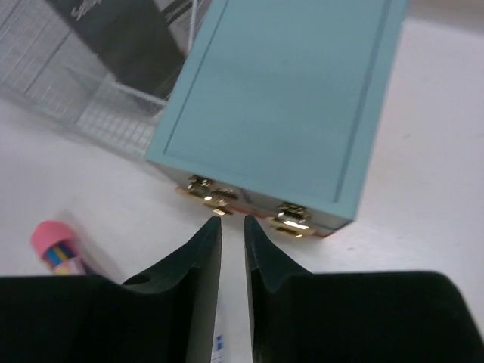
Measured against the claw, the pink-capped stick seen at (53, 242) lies left.
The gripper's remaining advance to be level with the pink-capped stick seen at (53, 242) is 0.086 metres.
